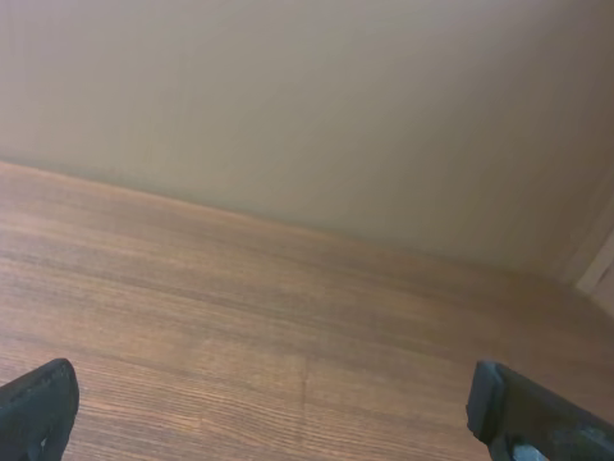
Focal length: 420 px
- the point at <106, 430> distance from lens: 0.263 m
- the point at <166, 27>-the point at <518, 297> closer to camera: the point at <166, 27>
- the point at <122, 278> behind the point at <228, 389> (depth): 0.086 m
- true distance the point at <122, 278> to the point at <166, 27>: 0.331 m
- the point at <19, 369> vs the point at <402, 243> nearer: the point at <19, 369>
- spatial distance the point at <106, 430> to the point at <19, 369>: 0.084 m
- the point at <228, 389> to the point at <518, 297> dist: 0.469 m
